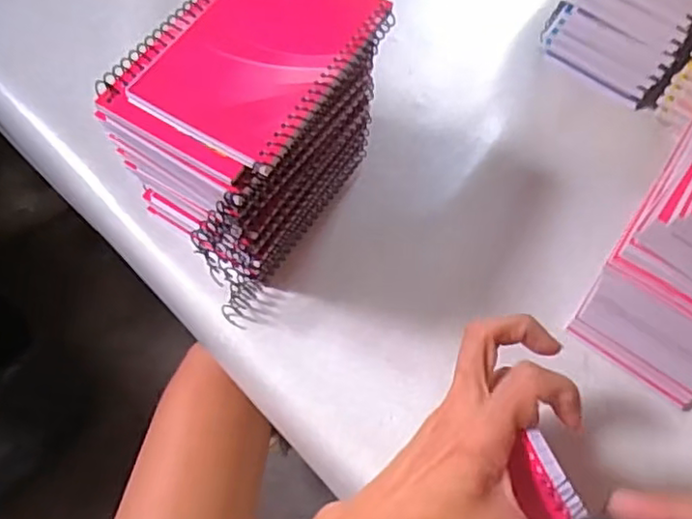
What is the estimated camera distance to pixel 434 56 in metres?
0.500

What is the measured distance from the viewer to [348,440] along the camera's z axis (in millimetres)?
362

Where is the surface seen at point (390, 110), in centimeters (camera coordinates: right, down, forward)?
(3.2, -10.8, 46.1)

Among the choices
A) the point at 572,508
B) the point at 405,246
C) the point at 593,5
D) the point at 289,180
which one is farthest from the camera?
the point at 593,5

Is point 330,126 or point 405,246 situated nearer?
point 330,126

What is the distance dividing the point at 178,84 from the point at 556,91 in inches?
12.27

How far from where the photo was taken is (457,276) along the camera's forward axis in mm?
413

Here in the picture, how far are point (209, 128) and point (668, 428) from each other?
315 millimetres

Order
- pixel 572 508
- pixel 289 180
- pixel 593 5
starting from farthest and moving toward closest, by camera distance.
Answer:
pixel 593 5, pixel 289 180, pixel 572 508

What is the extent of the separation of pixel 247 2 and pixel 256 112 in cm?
7.4

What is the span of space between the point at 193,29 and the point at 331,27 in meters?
0.072

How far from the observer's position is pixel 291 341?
0.385 meters

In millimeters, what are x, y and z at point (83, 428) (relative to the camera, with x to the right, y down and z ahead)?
(-433, 277, 1052)

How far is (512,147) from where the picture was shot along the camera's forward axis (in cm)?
46.7

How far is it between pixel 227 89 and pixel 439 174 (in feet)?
0.603

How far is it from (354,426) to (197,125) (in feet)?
0.611

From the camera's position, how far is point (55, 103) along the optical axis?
0.432 m

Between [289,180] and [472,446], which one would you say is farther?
[289,180]

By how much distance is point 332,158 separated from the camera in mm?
396

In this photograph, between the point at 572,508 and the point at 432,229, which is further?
the point at 432,229

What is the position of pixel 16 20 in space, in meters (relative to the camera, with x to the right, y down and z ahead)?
(-0.241, -0.175, 0.457)

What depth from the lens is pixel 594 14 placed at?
1.527ft

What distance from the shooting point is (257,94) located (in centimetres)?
31.2
